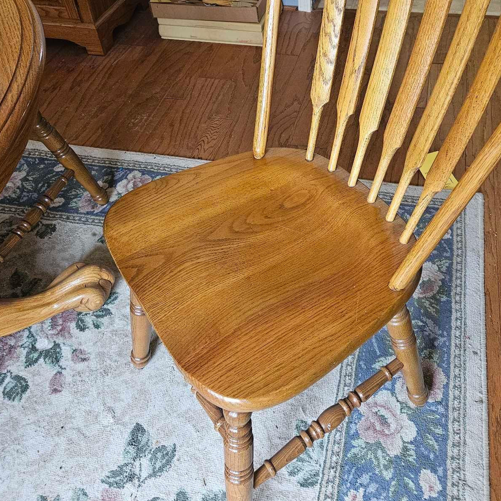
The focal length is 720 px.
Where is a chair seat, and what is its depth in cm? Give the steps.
Position in the image: (258, 270)
Edges: (109, 247), (410, 293)
Size in the image = sqrt((410 - 109)^2 + (293 - 247)^2) = 304 px
True size: about 46.1 cm
Distance from the camera = focal length * true size / size in the image = 720 * 46.1 / 304 = 109.2 cm
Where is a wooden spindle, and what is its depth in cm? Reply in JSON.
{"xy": [431, 15], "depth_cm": 103.1}
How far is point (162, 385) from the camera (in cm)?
146.5
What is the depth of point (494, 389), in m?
1.432
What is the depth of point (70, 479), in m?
1.329
